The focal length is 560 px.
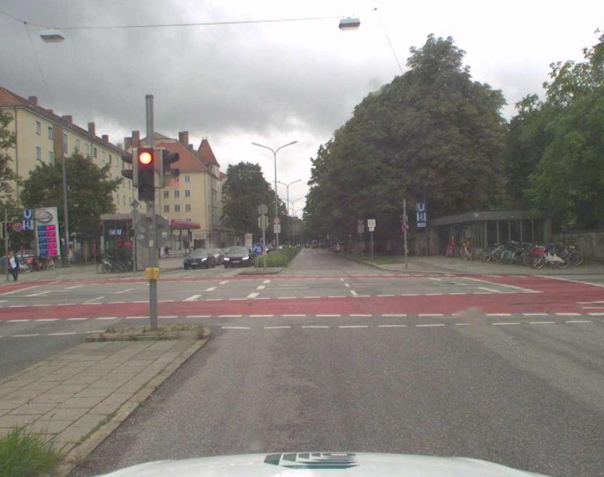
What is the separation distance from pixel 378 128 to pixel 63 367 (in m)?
47.9

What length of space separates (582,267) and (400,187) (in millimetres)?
24736

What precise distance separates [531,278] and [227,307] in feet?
41.7

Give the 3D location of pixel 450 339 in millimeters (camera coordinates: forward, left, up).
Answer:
(8681, -2303, -1545)

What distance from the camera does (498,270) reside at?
2687 centimetres

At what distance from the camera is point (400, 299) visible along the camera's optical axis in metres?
14.5

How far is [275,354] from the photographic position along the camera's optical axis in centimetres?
766

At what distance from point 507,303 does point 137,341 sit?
8.61 m

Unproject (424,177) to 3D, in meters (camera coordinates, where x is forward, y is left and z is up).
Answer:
(47.00, -10.28, 5.01)

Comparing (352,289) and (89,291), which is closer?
(352,289)

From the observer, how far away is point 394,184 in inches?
1814

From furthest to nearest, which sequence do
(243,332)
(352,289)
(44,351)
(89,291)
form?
(89,291) → (352,289) → (243,332) → (44,351)

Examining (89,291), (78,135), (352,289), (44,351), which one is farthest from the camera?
(78,135)

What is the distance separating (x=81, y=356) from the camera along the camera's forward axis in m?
7.47

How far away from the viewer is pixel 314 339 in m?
8.79

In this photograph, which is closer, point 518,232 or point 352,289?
point 352,289

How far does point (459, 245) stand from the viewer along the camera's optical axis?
37.6 metres

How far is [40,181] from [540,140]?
136 feet

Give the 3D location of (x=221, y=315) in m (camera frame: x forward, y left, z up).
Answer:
(12.02, 1.73, -1.63)

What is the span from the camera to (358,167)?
45.6 m

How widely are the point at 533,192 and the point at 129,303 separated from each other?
2459 centimetres

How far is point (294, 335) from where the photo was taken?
920 cm

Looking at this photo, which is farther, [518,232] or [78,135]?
[78,135]
